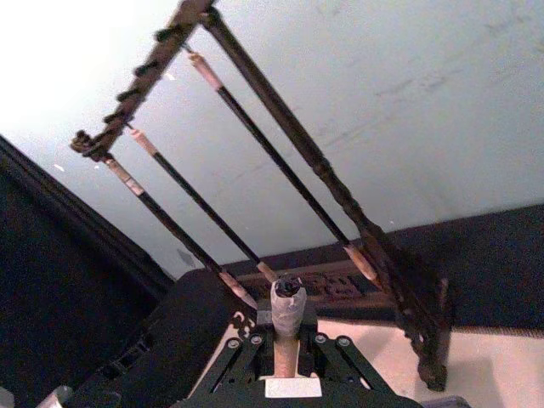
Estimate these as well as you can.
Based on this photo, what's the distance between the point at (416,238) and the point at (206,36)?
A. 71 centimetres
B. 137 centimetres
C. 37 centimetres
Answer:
C
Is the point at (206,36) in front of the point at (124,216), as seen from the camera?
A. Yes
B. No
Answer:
A
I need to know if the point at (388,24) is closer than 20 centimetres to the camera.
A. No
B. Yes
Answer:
A
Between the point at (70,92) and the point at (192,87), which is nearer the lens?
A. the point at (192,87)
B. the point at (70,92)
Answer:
A
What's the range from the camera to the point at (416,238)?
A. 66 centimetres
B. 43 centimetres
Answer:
B
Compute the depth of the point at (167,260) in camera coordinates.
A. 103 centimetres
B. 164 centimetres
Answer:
A
